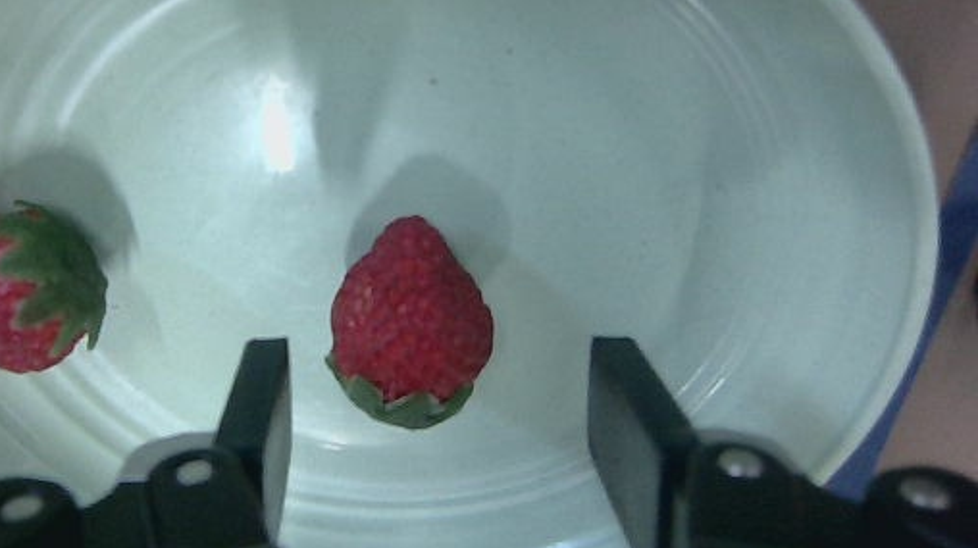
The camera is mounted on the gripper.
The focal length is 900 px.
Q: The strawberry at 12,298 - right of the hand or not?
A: No
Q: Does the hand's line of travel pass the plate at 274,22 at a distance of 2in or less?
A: No
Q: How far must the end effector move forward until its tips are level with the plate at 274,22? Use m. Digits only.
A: 0.006
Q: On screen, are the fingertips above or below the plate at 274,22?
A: Below
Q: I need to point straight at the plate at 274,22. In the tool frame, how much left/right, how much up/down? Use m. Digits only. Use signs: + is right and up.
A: -0.029, 0.062
